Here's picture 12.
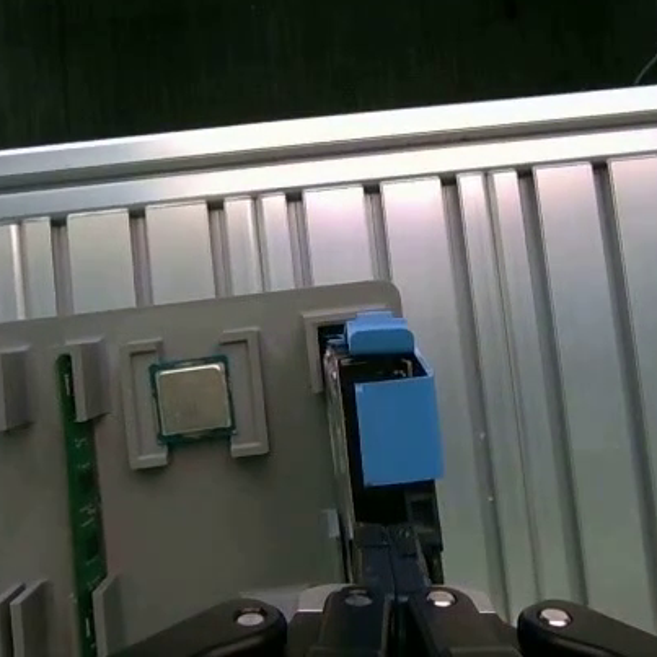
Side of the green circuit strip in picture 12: left.
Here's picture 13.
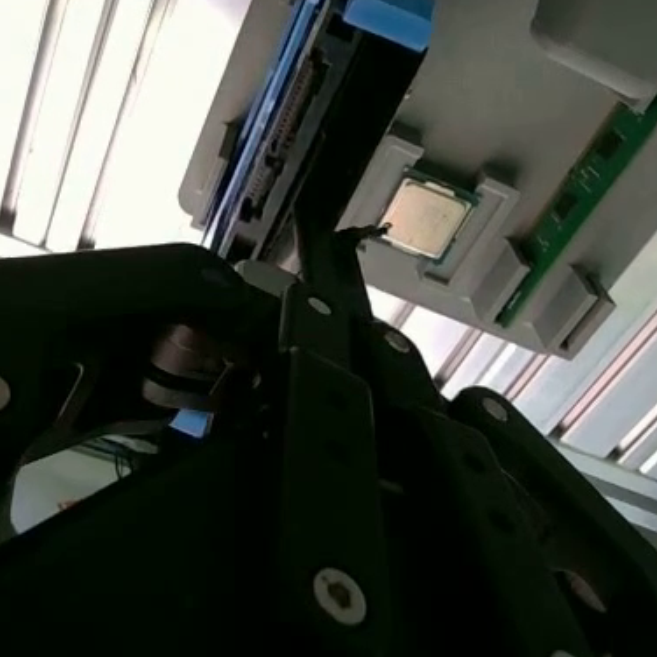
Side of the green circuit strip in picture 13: right.
